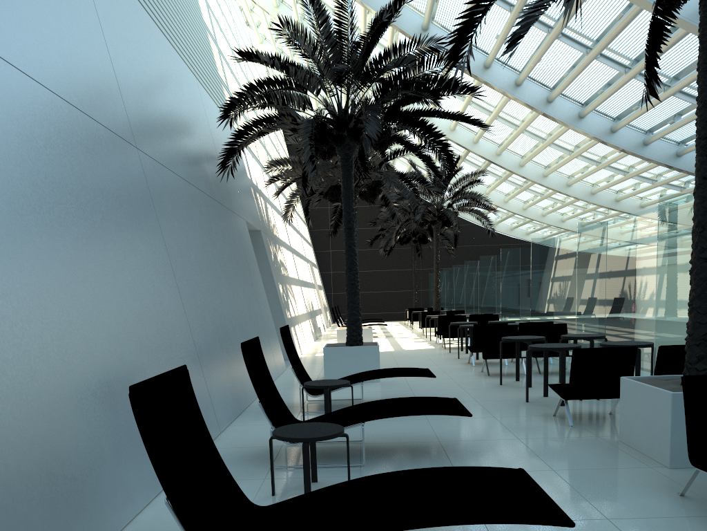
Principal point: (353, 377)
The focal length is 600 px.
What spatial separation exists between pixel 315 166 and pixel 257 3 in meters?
16.4

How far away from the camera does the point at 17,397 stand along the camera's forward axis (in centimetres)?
331

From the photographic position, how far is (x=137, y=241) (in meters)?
5.85

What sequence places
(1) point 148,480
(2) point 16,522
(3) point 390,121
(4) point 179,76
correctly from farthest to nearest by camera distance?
1. (3) point 390,121
2. (4) point 179,76
3. (1) point 148,480
4. (2) point 16,522

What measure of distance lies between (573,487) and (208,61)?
1266 centimetres

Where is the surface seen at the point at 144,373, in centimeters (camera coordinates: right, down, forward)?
(-180, -4, 518)

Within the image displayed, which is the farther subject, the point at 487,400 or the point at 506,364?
the point at 506,364

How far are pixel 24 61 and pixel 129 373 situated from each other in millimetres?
2399

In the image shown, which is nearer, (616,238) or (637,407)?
(637,407)

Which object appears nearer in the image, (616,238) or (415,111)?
(616,238)

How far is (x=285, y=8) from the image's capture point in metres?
21.6

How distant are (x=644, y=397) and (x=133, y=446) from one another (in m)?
4.41

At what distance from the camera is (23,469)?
10.5 feet

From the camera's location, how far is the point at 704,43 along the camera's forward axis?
16.9 feet

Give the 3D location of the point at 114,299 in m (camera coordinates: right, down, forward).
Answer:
(-1.96, -0.64, 4.94)

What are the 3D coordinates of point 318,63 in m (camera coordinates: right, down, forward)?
(-0.62, -5.56, 10.68)

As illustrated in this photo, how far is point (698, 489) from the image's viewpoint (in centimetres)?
451

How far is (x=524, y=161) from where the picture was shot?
2165 cm

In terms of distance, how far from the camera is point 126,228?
5.62 m

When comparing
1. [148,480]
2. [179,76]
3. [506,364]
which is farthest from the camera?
[506,364]

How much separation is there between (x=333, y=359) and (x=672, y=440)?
648 cm

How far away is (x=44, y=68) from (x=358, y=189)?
12.2 metres

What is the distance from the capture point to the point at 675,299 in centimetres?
766
